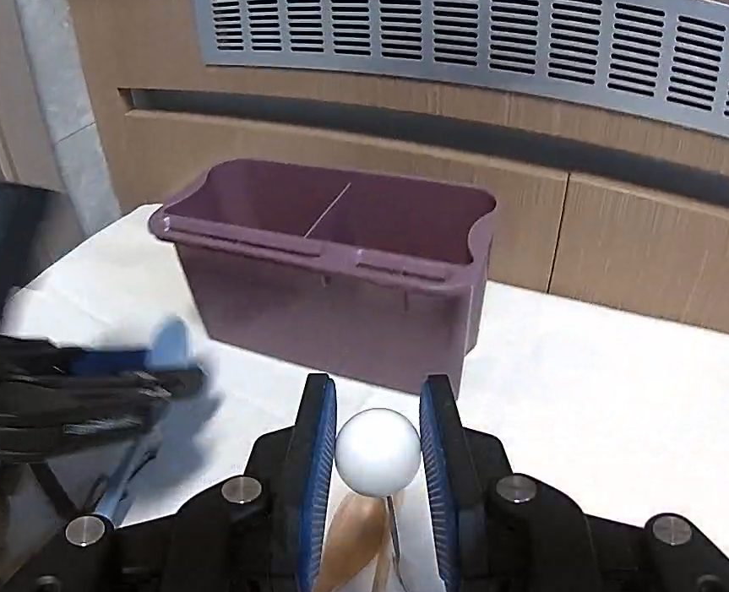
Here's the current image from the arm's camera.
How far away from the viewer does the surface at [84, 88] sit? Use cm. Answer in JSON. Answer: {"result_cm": 47.8}
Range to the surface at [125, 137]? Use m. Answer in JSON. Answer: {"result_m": 0.494}
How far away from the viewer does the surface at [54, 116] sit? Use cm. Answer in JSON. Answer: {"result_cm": 45.6}
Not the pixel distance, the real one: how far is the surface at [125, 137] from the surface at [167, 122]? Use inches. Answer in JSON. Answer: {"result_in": 3.3}
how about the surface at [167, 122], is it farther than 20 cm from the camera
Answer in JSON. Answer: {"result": true}
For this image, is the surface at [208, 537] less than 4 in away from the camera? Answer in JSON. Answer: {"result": true}
